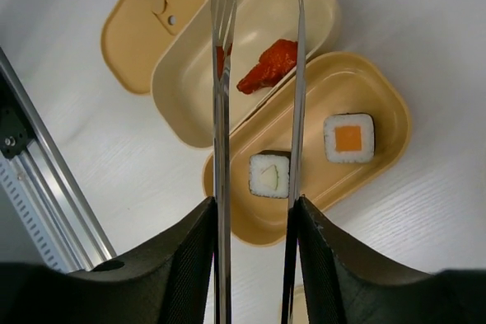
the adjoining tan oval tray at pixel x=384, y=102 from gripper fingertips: 17.4 cm.
